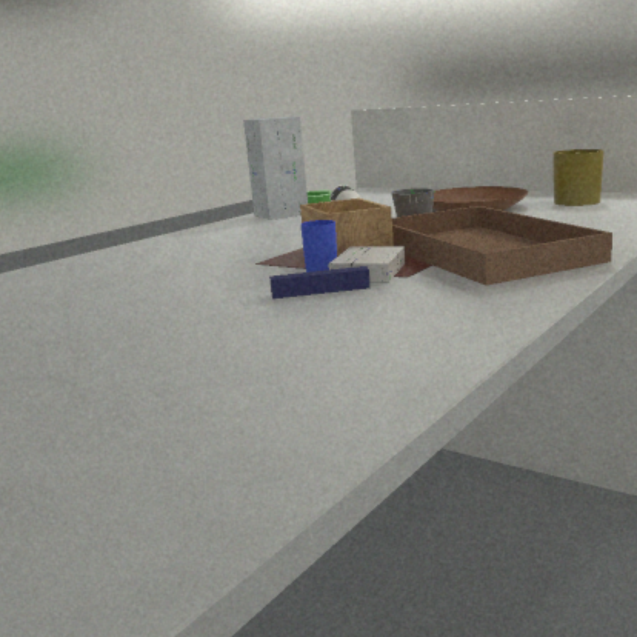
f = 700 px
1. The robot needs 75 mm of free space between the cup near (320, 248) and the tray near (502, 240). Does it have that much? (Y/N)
Y
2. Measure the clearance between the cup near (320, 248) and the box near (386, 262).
8 mm
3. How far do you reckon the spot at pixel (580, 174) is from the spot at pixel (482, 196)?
219 mm
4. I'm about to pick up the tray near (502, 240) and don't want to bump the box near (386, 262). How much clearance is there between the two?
25 mm
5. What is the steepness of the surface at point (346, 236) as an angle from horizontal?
90°
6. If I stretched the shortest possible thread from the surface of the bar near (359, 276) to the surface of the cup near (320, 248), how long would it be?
71 mm
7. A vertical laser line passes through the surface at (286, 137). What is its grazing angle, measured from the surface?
0°
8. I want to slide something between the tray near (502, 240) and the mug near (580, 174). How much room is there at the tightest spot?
270 mm
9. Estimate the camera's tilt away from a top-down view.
73°
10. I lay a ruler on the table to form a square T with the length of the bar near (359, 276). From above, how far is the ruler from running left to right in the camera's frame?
85°
